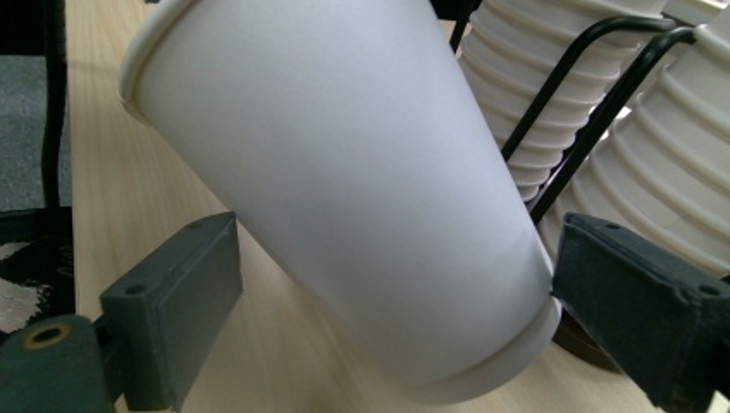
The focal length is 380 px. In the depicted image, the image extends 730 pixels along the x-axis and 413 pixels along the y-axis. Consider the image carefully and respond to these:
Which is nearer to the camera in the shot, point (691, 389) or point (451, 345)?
point (691, 389)

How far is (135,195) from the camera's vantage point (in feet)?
0.596

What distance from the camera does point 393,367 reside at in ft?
0.340

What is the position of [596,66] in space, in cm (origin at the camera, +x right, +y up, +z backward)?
(11.2, 6.7, -17.8)

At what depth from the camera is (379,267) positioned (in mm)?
83

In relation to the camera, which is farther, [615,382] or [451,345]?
[615,382]

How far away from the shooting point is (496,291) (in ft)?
0.290

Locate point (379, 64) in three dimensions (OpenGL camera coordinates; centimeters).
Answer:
(0.4, 3.3, -8.7)

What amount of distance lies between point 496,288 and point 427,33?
6.0 centimetres

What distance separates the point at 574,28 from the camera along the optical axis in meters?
0.168

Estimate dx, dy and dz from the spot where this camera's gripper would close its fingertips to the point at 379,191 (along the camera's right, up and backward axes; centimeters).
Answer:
(-0.5, 1.0, 2.3)

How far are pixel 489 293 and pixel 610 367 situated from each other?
136 millimetres

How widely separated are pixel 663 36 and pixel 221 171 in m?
0.175

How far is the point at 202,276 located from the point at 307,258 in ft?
0.106

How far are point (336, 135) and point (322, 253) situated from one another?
32 millimetres

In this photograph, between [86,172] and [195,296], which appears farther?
[86,172]

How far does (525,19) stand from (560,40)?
0.019 m

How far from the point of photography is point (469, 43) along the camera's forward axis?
0.696ft

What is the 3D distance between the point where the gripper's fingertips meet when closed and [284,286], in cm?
7.7

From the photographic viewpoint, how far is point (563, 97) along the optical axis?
0.616 feet

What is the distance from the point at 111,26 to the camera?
0.297 m

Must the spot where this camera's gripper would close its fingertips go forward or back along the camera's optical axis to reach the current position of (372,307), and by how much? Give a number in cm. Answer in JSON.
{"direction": "back", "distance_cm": 2.4}

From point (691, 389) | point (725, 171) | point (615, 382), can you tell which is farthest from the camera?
point (615, 382)

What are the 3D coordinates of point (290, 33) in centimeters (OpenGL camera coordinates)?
(-1.4, 3.2, -6.8)

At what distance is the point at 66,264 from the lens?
0.786 feet

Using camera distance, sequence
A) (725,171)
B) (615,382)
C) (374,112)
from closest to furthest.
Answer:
1. (374,112)
2. (725,171)
3. (615,382)

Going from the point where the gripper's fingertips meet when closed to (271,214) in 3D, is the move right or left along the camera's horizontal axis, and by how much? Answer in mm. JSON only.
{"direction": "left", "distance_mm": 29}
